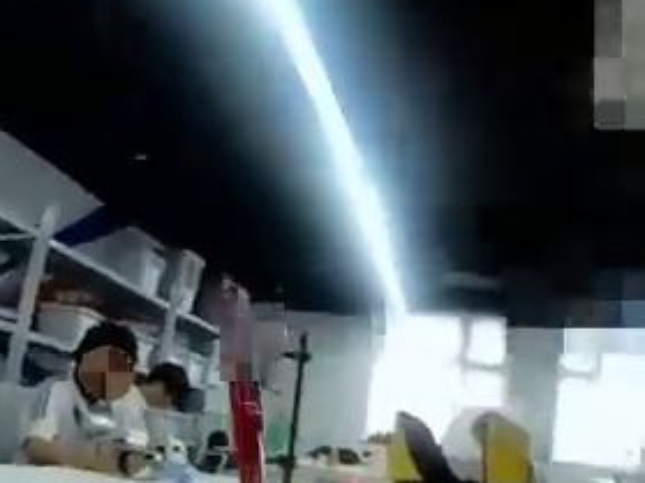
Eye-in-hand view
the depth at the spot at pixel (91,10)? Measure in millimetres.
1943
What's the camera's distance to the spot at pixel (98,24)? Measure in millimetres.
2031
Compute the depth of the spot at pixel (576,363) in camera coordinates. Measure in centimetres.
439.1
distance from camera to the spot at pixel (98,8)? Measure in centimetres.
193.5
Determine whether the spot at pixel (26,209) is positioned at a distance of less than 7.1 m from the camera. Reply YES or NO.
YES
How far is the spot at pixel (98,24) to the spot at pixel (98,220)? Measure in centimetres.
209.1
